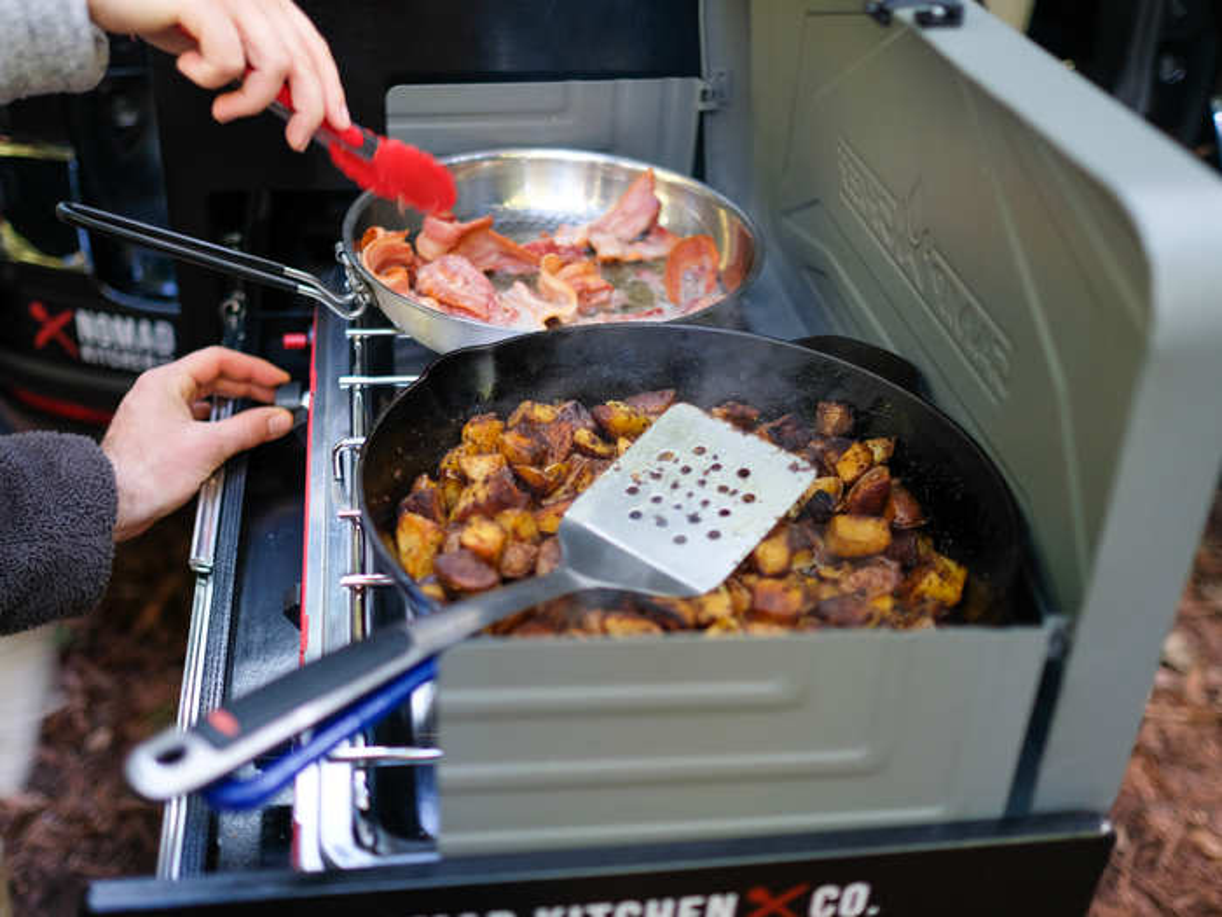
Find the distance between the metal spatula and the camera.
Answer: around 32.2in
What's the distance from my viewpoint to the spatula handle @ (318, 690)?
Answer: around 27.1in
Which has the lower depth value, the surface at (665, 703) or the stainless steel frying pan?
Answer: the surface at (665, 703)
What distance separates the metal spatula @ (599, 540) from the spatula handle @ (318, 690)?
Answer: around 7.0in
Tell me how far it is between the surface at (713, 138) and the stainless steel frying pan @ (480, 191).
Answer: around 6.4in
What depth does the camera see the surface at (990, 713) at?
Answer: around 28.1in
